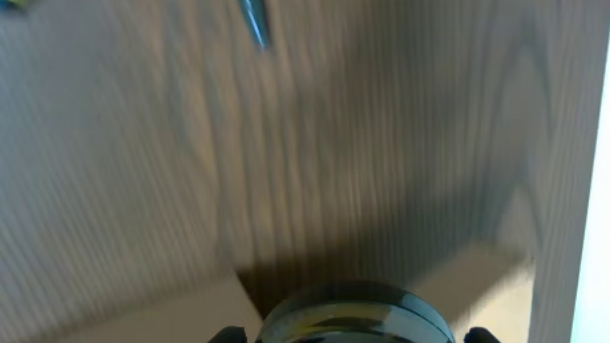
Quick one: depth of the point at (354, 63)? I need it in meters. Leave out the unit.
0.257
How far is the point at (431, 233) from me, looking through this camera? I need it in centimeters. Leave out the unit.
32.7
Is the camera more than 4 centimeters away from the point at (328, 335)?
yes
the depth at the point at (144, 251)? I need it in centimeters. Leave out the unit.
24.3
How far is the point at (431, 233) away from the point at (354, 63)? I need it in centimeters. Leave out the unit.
14.9
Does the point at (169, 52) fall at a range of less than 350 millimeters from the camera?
yes
